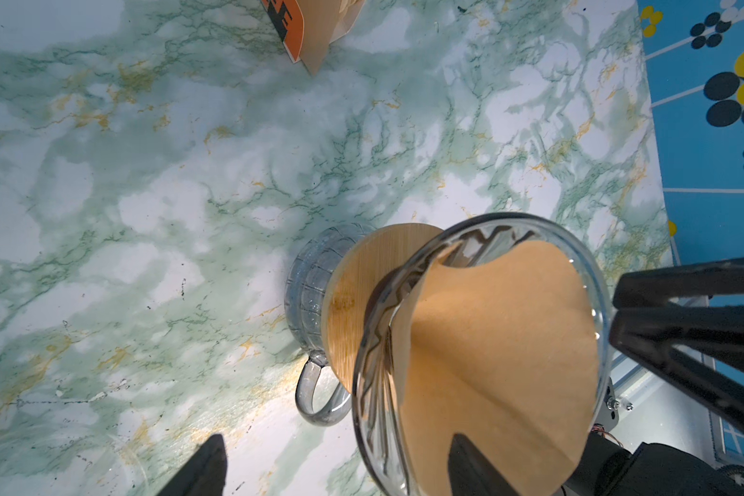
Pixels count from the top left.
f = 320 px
Input: how far do I still have to push forward to be even with the brown paper coffee filter located at (495, 360)
Reply in plain English.
Output: That'd be 5.4 centimetres.
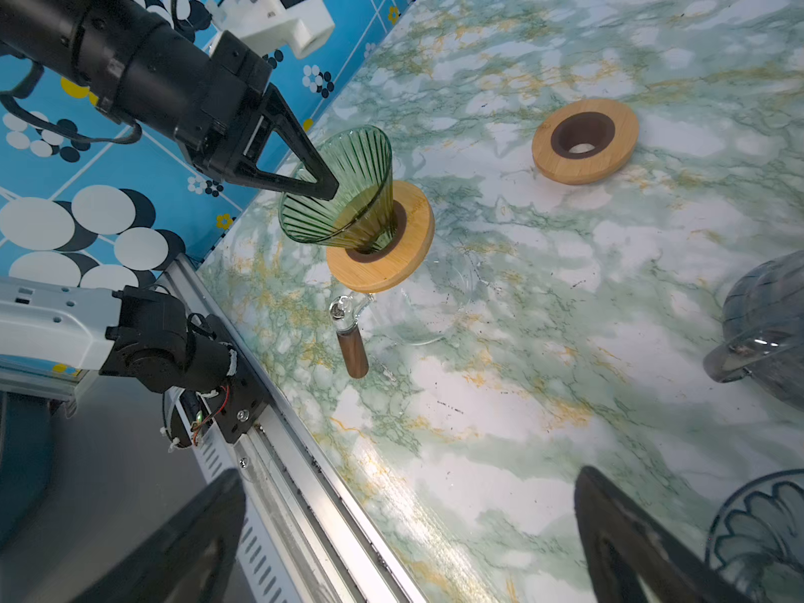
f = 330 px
Input: how far do I still have to push forward to be even with the grey pitcher
Reply in plain English.
Output: That'd be 10.6 centimetres.
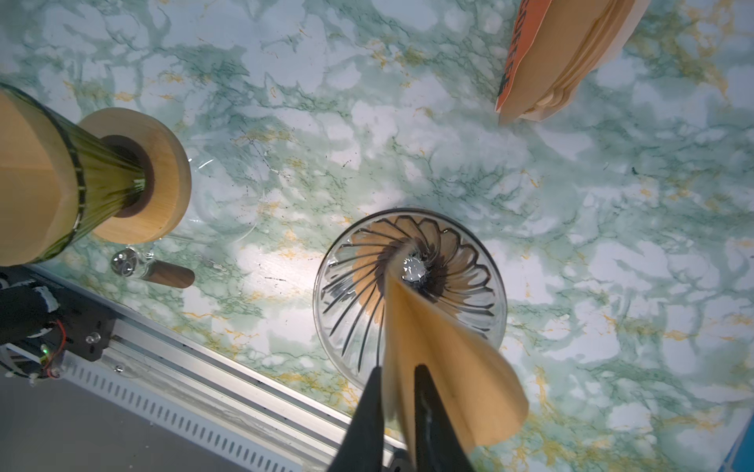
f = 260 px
Input: how far do I still have to push forward to be even with the round wooden collar
Reply in plain English.
Output: That'd be 13.0 centimetres.
